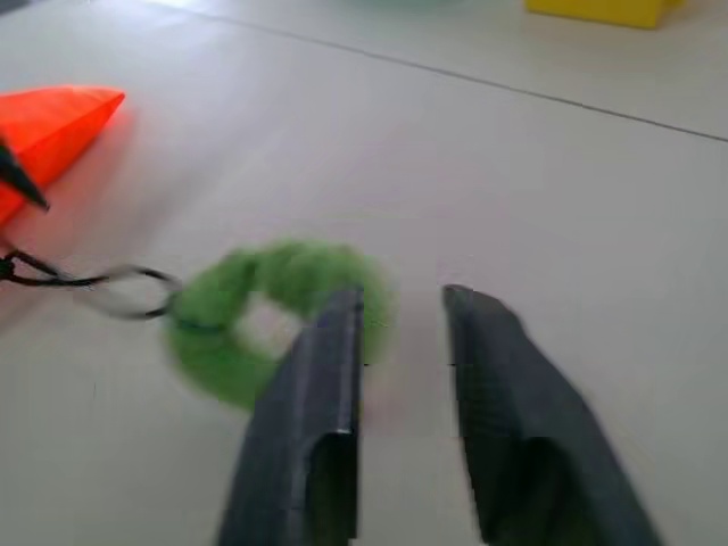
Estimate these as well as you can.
1. what depth is point 217,328 at
Options: 9.1 centimetres | 13.2 centimetres | 28.1 centimetres | 19.3 centimetres
13.2 centimetres
2. what depth is point 243,291 at
Options: 21.8 centimetres | 14.1 centimetres
14.1 centimetres
3. what depth is point 272,280 at
Options: 6.8 centimetres | 14.1 centimetres | 3.3 centimetres
14.1 centimetres
